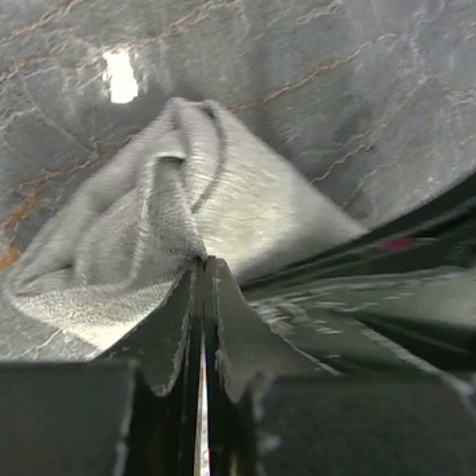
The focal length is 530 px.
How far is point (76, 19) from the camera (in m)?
0.135
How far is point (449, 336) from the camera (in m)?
0.142
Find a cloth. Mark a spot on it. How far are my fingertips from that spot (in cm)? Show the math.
Where the fingertips would meet: at (205, 272), depth ≈ 14.9 cm
Cloth: at (195, 187), depth ≈ 14.2 cm
Ahead = object depth − fingertip depth = 14.2 − 14.9 = -0.7 cm
Right of the fingertips ≈ -0.2 cm
Down from the fingertips ≈ -2.4 cm
Distance = √(ahead² + right² + down²) = √((-0.7)² + (-0.2)² + (-2.4)²) = 2.5 cm
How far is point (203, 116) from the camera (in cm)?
15.2
